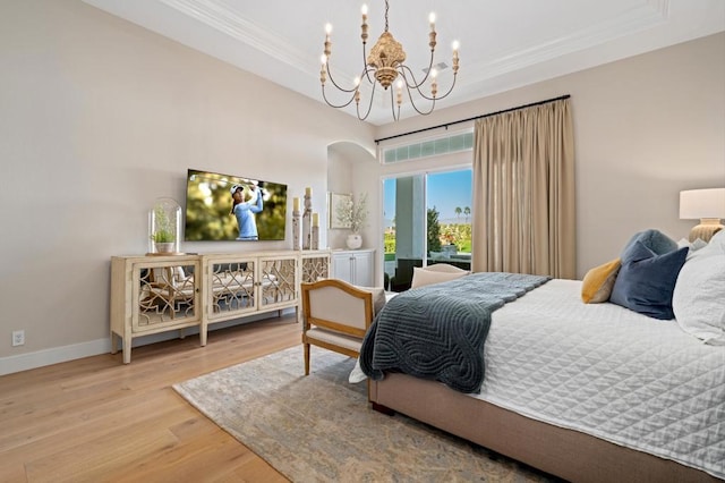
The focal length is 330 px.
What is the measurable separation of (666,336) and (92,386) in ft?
11.0

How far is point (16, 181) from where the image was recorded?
99.4 inches

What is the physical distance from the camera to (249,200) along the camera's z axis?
394cm

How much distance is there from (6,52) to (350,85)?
10.8 feet

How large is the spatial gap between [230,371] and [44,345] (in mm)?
1553

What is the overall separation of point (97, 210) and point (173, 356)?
1.45 m

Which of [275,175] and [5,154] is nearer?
[5,154]

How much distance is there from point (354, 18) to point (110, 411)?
3.68 m

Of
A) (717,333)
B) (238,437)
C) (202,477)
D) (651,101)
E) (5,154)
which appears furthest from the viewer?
(651,101)

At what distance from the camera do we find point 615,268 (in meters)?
1.94

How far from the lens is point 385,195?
5.80 metres

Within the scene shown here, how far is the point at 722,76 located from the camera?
308 centimetres

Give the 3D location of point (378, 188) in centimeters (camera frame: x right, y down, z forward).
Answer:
(29, -92, 579)

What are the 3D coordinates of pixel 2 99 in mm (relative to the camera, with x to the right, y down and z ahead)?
(-2690, -1063, 2467)

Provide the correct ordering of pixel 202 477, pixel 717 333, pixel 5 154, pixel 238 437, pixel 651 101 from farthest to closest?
pixel 651 101 → pixel 5 154 → pixel 238 437 → pixel 202 477 → pixel 717 333

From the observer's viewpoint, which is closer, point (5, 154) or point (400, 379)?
point (400, 379)

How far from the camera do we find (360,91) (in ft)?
15.1

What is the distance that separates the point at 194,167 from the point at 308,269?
176cm

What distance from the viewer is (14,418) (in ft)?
6.27

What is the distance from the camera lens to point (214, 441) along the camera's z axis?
1.71 meters

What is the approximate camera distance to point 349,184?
6.11 m

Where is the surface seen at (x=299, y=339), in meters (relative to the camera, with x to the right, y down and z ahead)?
(-0.65, 1.02, 3.42)

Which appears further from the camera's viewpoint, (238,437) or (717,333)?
(238,437)
